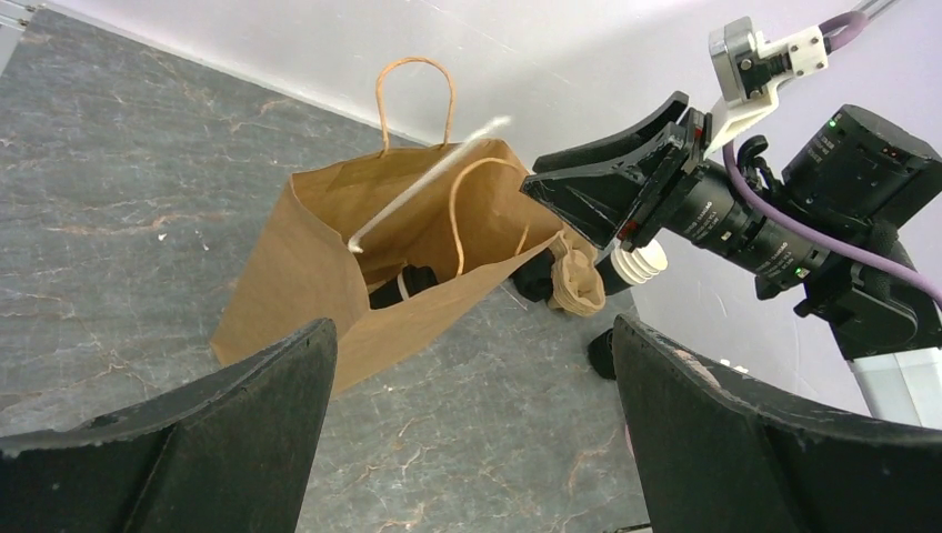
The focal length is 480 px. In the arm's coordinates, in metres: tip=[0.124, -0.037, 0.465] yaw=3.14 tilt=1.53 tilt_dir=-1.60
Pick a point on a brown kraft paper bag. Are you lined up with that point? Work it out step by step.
Brown kraft paper bag: pixel (306, 280)
Where the gripper would land if lowered vertically: (209, 528)
Error right in the picture ≈ -0.012 m, ignoring height (the point only appears right of the landing spot because of the viewpoint)
Error up in the picture ≈ 0.141 m
Picture right, in the arm's axes = (cos(yaw), sin(yaw)) = (cos(3.14), sin(3.14)) = (-1.000, 0.002)
Picture up, in the arm's axes = (-sin(yaw), cos(yaw)) = (-0.002, -1.000)
Move = error right × picture right + error up × picture up = -0.012 × (-1.000, 0.002) + 0.141 × (-0.002, -1.000) = (0.012, -0.141) m
New position = tip + move = (0.124, -0.037) + (0.012, -0.141) = (0.136, -0.178) m
Length of the move = √(0.012² + (-0.141)²) = 0.142 m
Lined up (within 0.02 m)? 0.142 ≥ 0.02, so no
